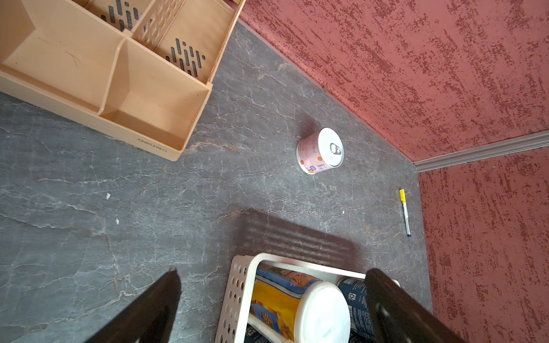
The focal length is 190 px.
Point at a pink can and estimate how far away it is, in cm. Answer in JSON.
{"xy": [319, 149], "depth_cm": 35.7}
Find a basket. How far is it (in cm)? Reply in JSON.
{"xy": [117, 66], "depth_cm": 18.2}
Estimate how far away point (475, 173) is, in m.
0.67
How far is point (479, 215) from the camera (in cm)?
63.3
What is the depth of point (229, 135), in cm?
32.4
